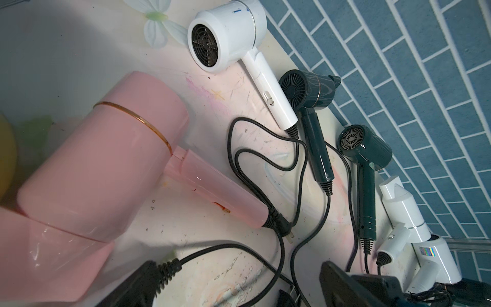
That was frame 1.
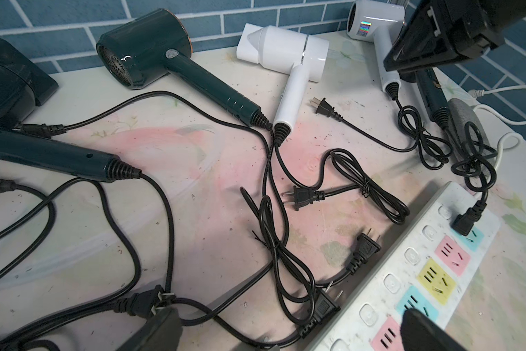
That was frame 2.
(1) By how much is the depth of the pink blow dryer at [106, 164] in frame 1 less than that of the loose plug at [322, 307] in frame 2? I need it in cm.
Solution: 11.4 cm.
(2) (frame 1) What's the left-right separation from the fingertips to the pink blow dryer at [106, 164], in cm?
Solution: Left by 9.1 cm.
